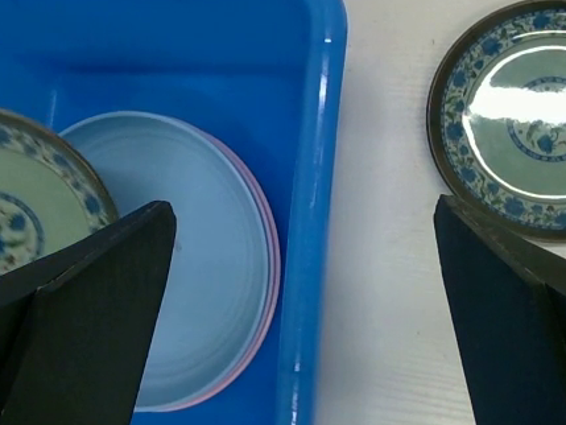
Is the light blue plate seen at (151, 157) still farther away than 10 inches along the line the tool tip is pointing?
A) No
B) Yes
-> A
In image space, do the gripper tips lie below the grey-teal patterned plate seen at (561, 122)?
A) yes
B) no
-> A
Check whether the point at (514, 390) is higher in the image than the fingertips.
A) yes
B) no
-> B
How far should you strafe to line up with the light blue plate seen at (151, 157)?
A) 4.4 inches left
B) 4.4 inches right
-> A
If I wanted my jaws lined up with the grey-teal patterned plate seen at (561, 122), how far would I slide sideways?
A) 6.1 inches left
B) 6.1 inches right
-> B
